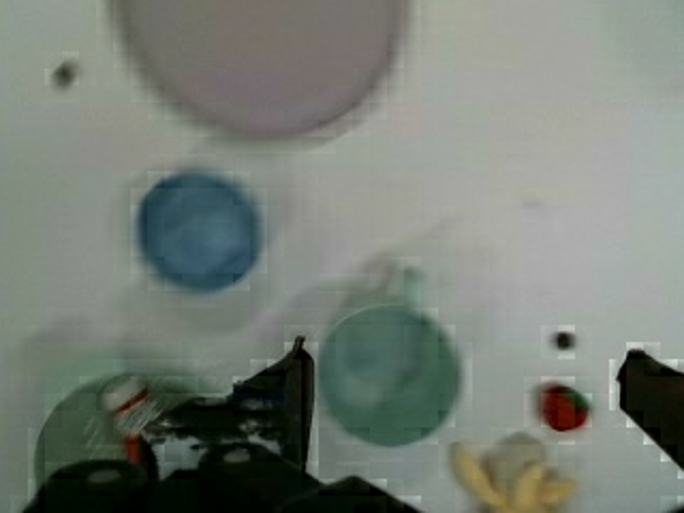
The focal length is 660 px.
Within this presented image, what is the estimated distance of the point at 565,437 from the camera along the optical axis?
575 millimetres

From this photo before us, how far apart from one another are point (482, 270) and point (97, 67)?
377mm

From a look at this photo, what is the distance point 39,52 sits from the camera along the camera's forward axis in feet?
1.853

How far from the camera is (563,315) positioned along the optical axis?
580 mm

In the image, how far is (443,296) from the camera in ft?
1.902

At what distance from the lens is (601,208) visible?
0.582 metres

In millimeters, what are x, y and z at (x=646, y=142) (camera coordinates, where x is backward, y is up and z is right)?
(-584, 101, 268)

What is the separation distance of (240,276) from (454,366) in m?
0.200

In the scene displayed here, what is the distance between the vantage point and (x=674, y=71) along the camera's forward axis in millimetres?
587

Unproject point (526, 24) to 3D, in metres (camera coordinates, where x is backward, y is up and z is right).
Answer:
(-0.589, 0.207, 0.165)

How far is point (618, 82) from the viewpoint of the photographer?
0.586 m

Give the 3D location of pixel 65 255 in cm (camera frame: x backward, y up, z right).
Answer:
(-56.9, 0.1, -23.9)

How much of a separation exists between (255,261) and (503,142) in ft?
0.796

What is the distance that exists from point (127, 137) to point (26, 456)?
11.36 inches

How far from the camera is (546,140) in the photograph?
58.4cm

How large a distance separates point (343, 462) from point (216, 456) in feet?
1.631

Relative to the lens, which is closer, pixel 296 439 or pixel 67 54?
pixel 296 439

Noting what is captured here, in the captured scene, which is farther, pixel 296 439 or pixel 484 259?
pixel 484 259

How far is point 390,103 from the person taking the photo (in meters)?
0.584

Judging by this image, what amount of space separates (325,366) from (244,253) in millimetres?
121
